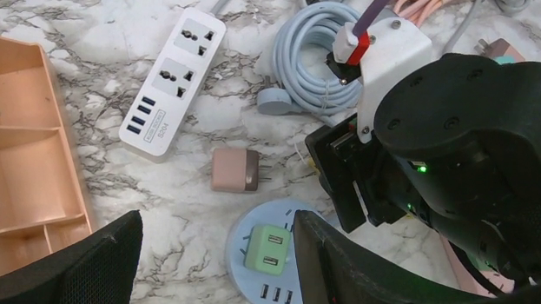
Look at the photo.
To reach the white power strip, does the green plug need to go left or right, judging by the image?
Left
Hey, is the pink-brown adapter more than 0.11 m away from the gripper's fingertips if you measure in a straight line?
Yes
Toward the green plug in the image: is the white power strip moved up or down?
Down
